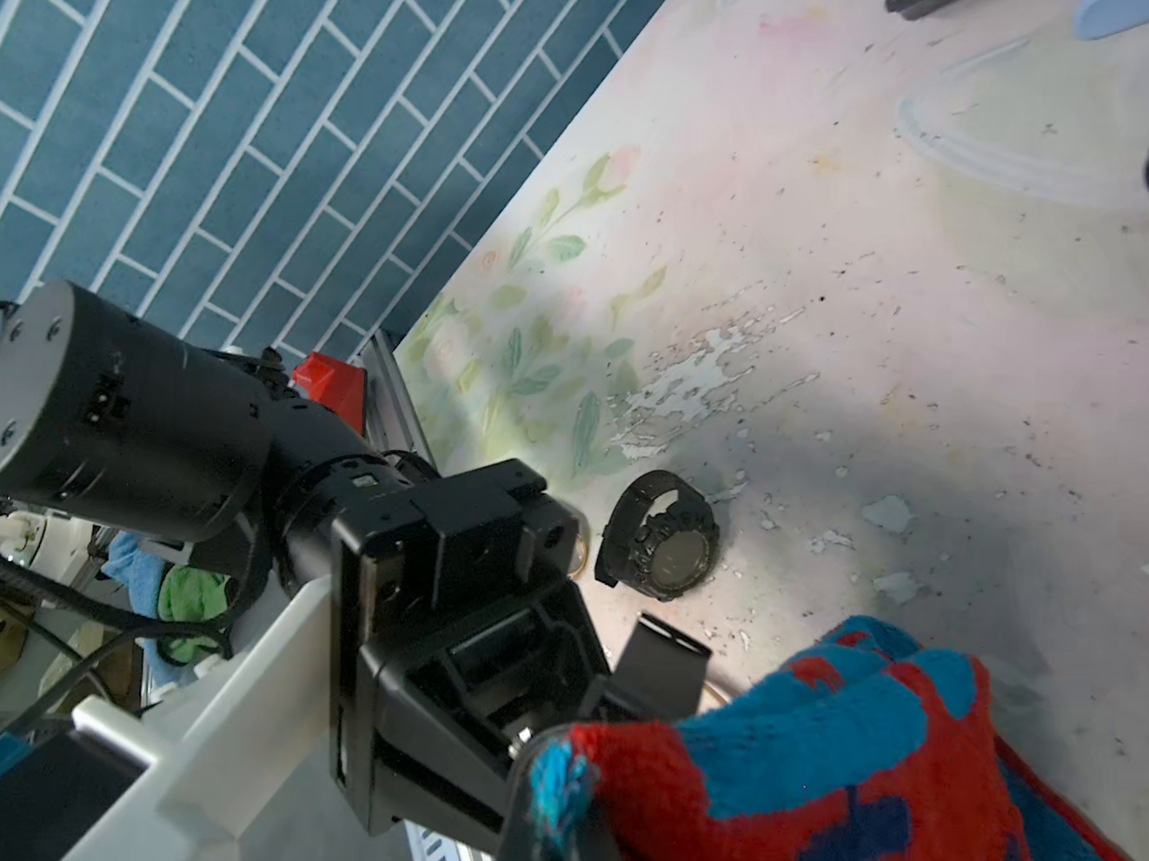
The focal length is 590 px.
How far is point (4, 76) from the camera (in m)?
0.449
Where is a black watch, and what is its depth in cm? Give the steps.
Location: (659, 553)
Edge pixels: (637, 590), (689, 486)
Span in pixels = √((689 − 637)² + (590 − 486)²) = 116 px
Actual span ≈ 6.6 cm
Depth = focal length × actual span ÷ span in pixels = 590 × 6.6 ÷ 116 = 33.6 cm
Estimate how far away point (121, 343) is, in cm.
16.3
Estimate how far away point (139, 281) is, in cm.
57.3
